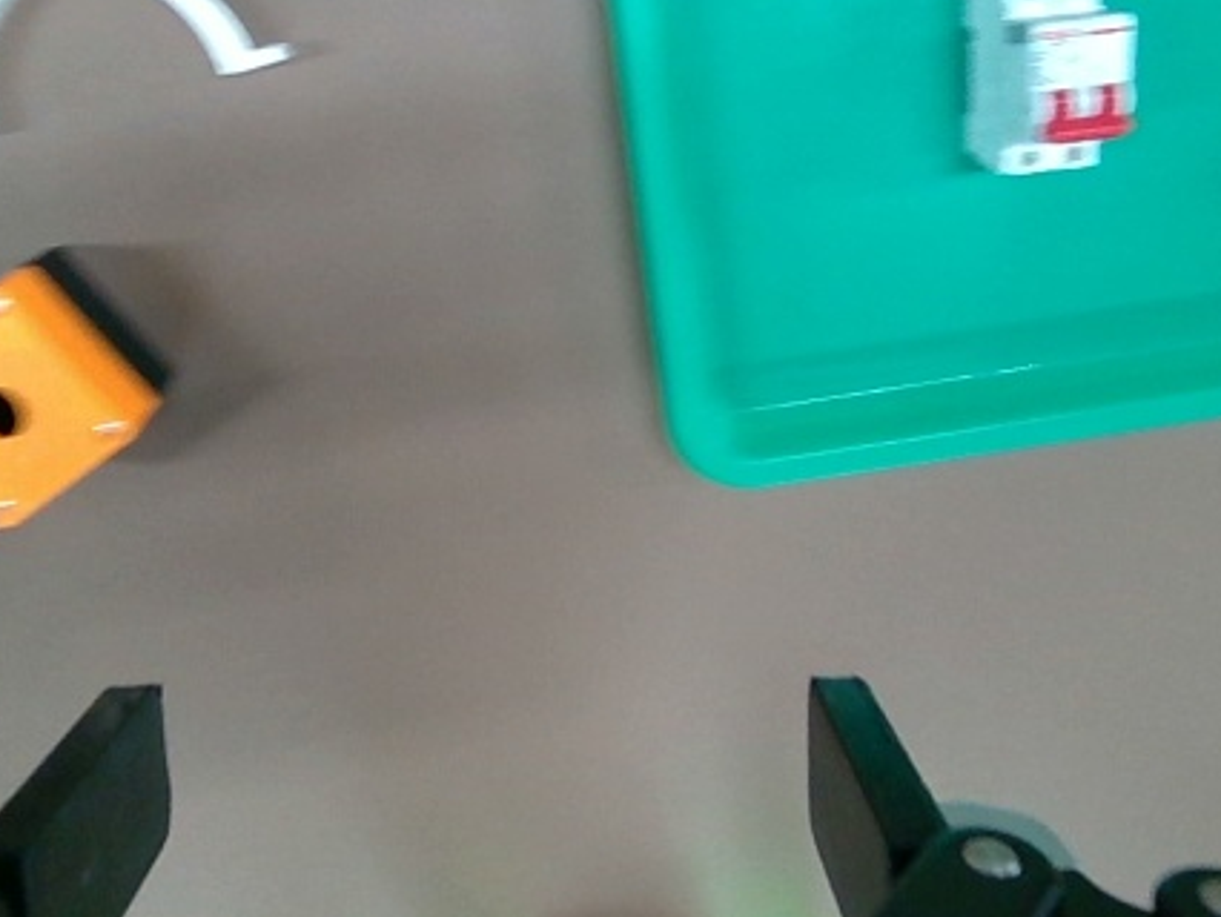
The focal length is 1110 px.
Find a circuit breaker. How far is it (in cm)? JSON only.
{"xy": [1053, 95], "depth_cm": 39.9}
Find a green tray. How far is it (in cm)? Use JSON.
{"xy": [875, 302], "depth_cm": 48.9}
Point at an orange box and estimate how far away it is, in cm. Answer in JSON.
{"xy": [32, 382], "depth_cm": 42.2}
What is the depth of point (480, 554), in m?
0.52
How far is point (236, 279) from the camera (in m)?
0.48
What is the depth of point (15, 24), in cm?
44.0
